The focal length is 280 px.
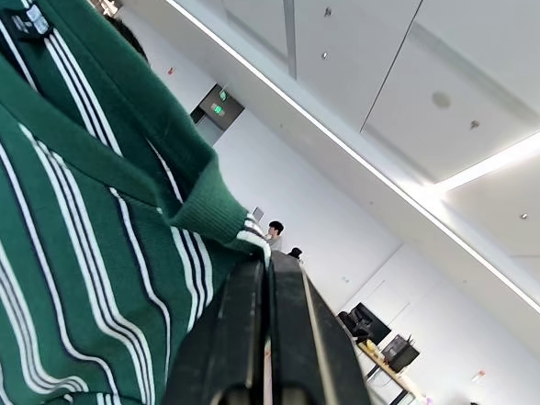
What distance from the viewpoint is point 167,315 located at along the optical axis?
10.9 cm

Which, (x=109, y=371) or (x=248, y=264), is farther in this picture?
(x=109, y=371)

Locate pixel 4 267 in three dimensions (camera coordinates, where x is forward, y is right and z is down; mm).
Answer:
(122, -117, 29)

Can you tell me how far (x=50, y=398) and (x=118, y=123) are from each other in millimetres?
142

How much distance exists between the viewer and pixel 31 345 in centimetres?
12.5

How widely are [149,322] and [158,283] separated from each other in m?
0.02

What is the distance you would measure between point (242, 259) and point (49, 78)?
0.10 metres

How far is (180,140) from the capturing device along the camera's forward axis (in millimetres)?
94

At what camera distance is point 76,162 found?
10.8 centimetres

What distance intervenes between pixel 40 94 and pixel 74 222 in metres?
0.05

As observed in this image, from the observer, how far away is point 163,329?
0.11m

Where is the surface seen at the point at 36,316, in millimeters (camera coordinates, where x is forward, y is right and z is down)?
(123, -105, 51)

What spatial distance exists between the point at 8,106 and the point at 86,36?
1.69 inches

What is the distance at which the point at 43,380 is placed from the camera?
12.6 centimetres

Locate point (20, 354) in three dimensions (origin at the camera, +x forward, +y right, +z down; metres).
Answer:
(0.125, -0.117, 0.071)

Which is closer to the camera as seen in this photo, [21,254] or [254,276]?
[254,276]

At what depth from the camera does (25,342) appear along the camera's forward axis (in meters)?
0.12

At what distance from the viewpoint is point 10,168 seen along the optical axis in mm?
115

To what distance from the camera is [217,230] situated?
8.5 cm

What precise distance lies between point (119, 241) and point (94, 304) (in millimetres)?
34

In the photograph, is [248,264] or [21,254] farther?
[21,254]
